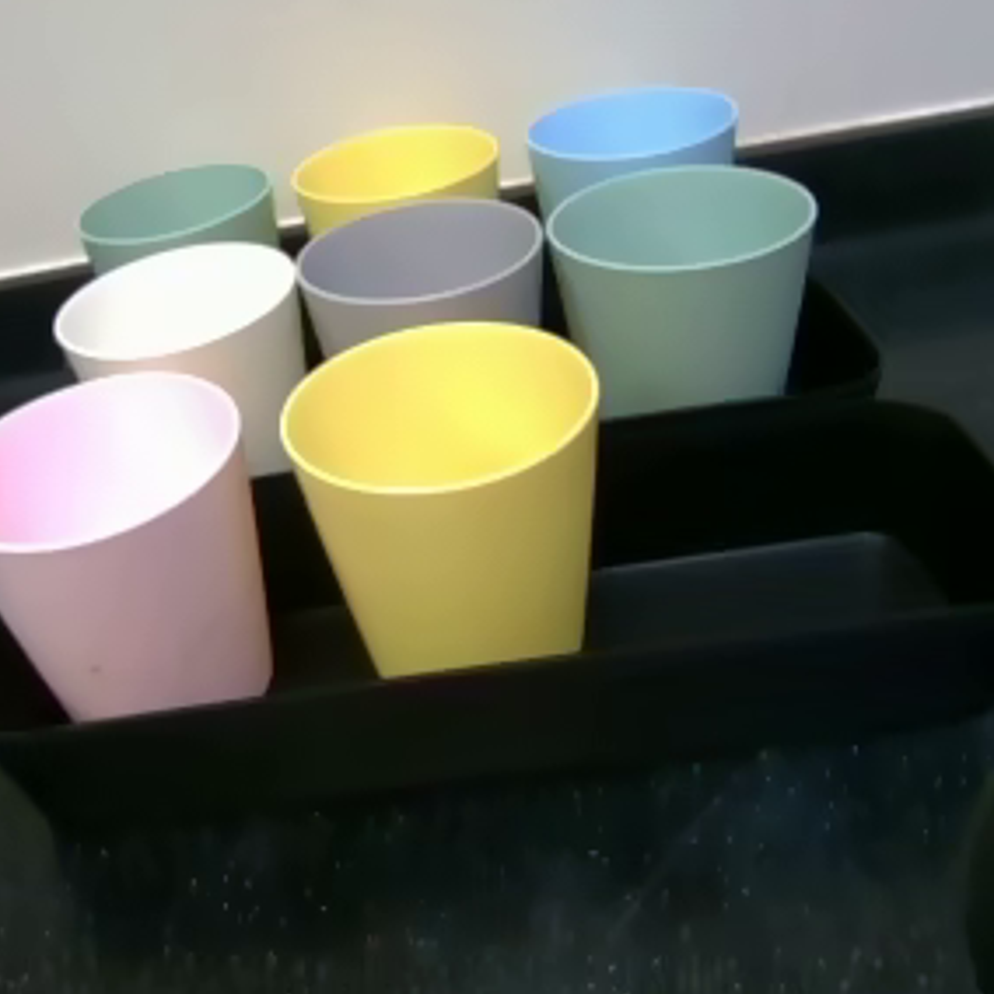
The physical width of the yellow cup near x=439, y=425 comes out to 0.06 m.
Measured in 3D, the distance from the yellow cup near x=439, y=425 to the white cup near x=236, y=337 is 0.07 m.
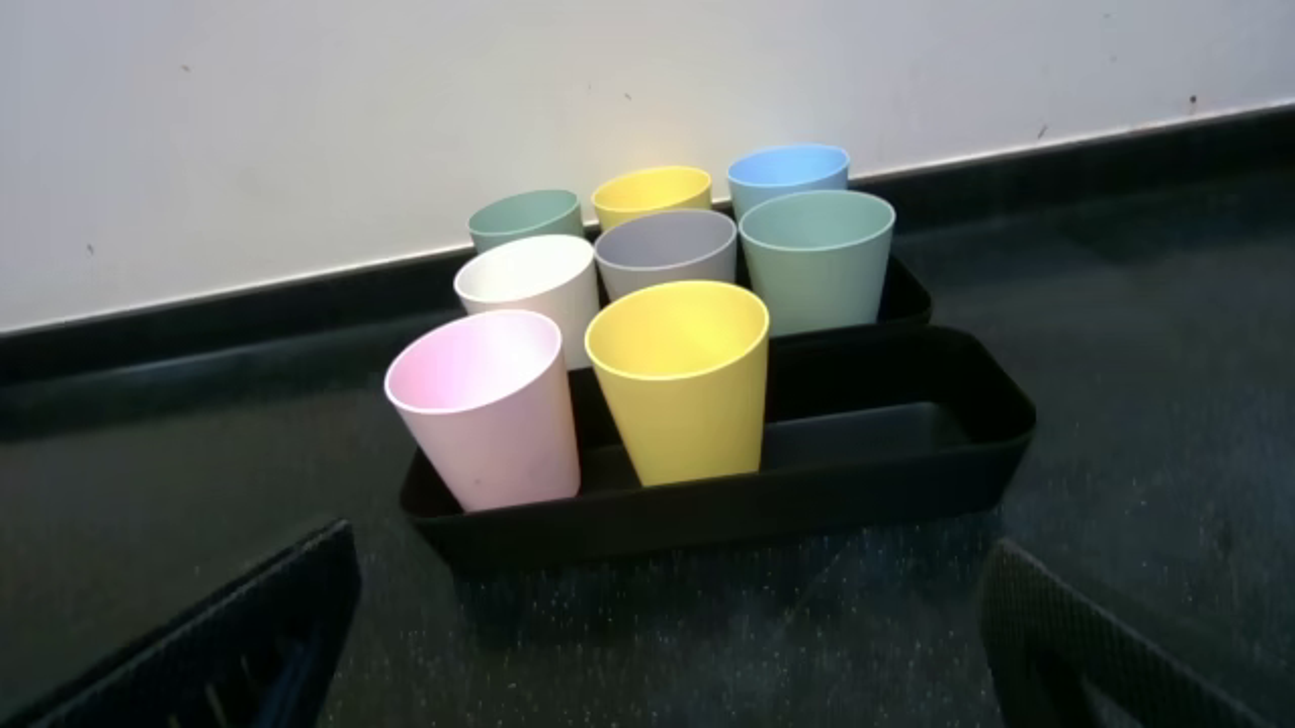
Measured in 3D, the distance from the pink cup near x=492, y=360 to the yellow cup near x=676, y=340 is 0.08 m.
